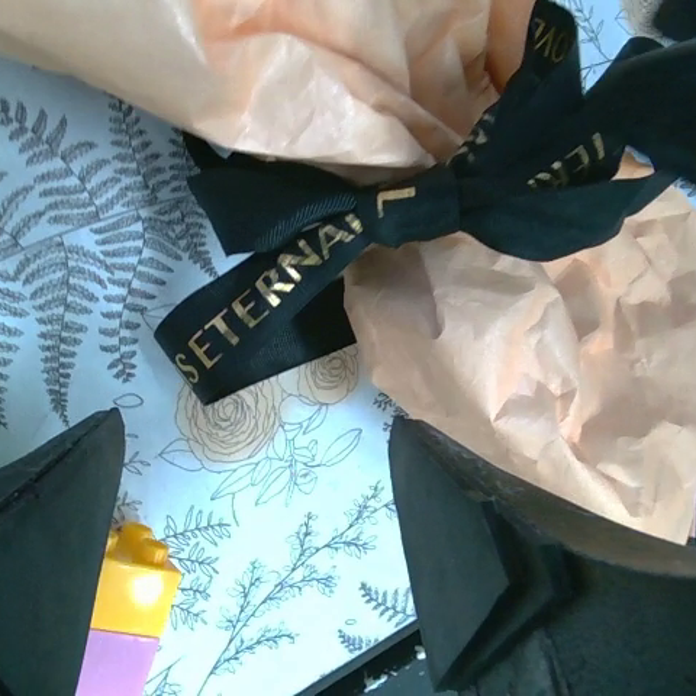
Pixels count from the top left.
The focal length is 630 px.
finger-to-ribbon gap (centimetres) = 8.8
